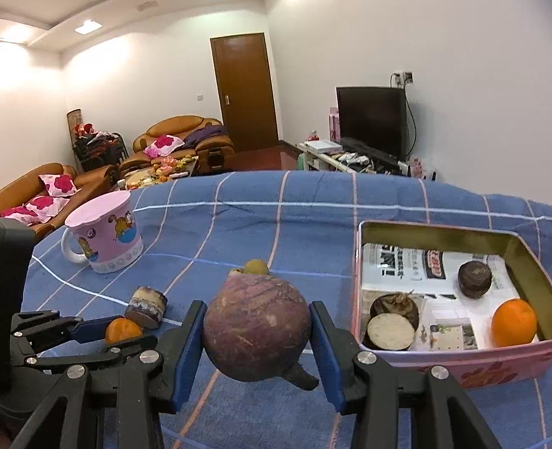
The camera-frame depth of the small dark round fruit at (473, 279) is 0.18m.
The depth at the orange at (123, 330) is 0.16m.
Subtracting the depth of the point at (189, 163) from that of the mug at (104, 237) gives -1.92m.
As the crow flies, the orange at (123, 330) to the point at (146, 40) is 4.61m.
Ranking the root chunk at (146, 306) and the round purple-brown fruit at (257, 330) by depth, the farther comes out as the root chunk.
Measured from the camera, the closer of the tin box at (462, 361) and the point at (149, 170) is the tin box at (462, 361).
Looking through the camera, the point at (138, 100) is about 3.38m away.
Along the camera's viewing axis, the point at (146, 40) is 2.99m out.
